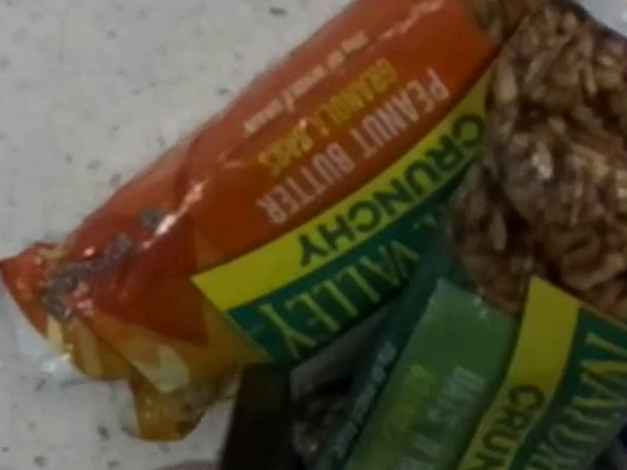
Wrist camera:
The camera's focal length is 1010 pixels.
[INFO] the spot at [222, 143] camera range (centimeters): 16.0
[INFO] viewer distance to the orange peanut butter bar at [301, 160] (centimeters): 15.7
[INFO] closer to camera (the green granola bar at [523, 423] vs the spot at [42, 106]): green granola bar at [523, 423]
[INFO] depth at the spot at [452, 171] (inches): 6.2
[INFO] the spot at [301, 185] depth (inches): 6.2
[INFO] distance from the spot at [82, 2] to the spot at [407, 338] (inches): 3.0
